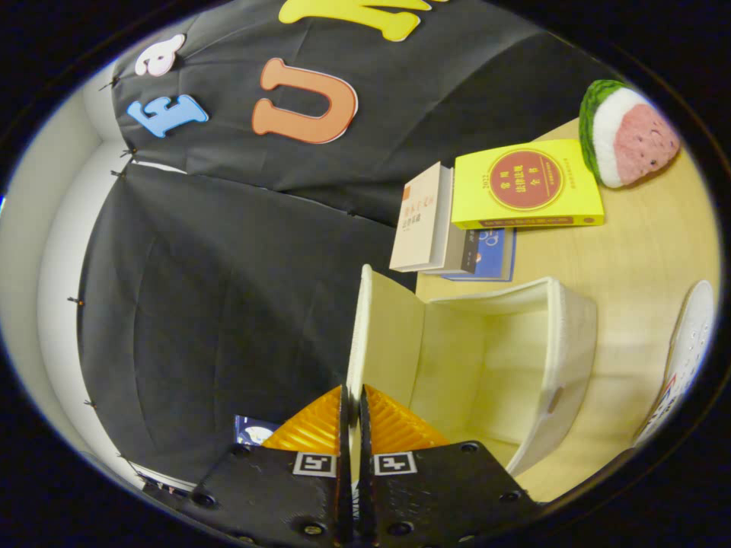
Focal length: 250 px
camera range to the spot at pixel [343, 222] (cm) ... 92.3
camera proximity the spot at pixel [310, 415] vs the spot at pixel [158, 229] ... spot at pixel [310, 415]
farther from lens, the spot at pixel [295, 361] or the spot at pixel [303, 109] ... spot at pixel [295, 361]
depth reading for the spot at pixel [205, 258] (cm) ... 80.8
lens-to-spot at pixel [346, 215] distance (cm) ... 92.9
